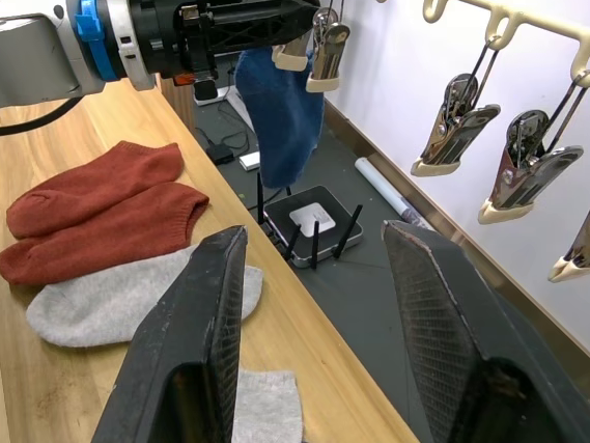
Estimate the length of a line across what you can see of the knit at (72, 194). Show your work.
Physical size ≈ 18.9 cm
Opposite edges: (7, 224), (177, 147)
Apparent size = √((177 − 7)² + (224 − 147)²) = 187 px
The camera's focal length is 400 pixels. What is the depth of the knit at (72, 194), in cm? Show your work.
Distance from the camera = focal length × physical size / apparent size = 400 × 18.9 / 187 = 40.4 cm
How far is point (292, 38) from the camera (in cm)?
25.5
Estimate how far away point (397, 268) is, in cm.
9.6
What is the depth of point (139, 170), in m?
0.445
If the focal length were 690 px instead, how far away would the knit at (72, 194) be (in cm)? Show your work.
Distance from the camera = focal length × physical size / apparent size = 690 × 18.9 / 187 = 69.7 cm
